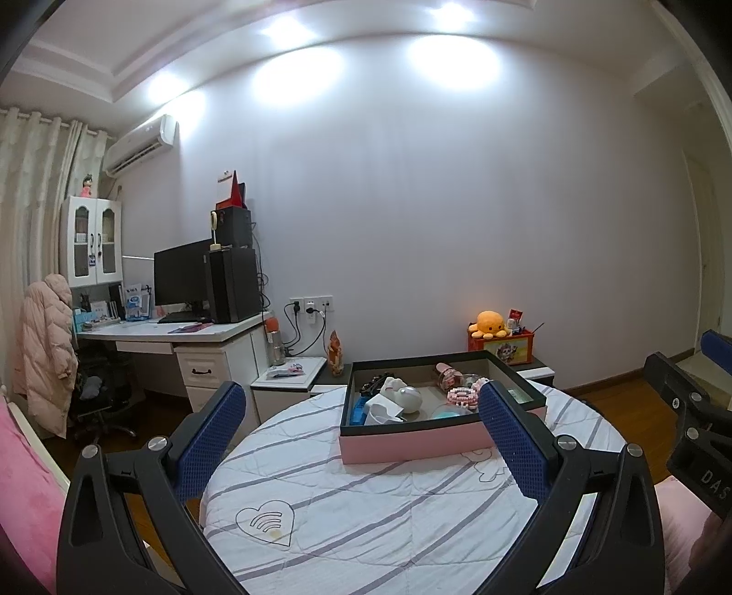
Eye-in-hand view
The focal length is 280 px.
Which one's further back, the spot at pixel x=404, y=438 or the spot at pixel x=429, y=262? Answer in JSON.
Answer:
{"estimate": "spot at pixel x=429, y=262"}
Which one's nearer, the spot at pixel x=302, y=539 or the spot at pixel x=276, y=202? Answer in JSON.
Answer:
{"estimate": "spot at pixel x=302, y=539"}
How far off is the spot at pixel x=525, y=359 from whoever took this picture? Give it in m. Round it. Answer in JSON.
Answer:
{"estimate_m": 1.2}
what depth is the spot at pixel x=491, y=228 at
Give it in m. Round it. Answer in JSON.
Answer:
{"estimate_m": 1.4}
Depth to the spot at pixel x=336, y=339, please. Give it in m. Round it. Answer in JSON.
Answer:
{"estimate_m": 1.4}
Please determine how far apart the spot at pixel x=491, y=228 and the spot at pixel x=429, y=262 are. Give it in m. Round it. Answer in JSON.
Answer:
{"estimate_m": 0.4}
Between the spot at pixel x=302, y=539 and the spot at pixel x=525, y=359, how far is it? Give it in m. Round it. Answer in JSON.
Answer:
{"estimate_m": 1.4}
